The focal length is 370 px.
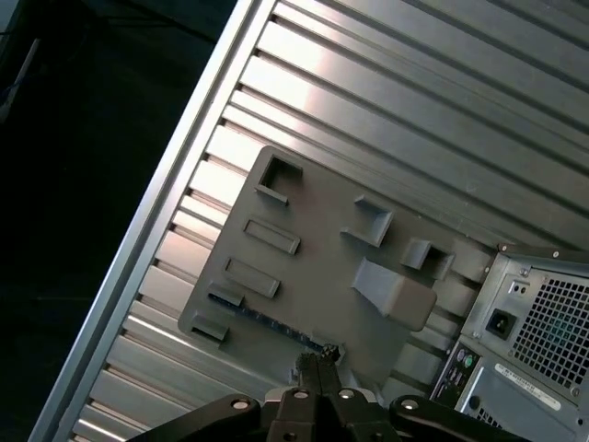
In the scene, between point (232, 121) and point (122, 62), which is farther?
point (122, 62)

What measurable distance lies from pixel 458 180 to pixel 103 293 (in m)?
0.382

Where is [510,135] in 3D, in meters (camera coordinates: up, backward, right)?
(0.094, -0.376, 0.226)

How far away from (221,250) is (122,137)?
1.006 m

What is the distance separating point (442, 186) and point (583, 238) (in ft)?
0.526

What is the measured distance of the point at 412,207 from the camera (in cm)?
37.4

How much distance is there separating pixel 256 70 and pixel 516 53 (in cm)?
27.1

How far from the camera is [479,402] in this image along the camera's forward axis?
299 mm

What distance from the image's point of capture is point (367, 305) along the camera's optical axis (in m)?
0.369

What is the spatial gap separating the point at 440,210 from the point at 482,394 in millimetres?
174

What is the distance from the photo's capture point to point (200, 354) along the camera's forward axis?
1.221 feet

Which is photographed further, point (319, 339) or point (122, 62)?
point (122, 62)

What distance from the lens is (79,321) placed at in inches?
46.62

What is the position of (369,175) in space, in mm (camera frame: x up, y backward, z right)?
(52, -373, 78)

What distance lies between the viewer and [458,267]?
1.237 ft

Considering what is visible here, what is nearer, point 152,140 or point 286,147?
point 286,147

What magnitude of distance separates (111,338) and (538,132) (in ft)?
1.611

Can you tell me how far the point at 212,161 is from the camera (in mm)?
379

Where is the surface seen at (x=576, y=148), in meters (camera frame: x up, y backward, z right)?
(0.081, -0.377, 0.296)

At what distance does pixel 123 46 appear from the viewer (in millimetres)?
1192

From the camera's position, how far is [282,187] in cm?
36.8
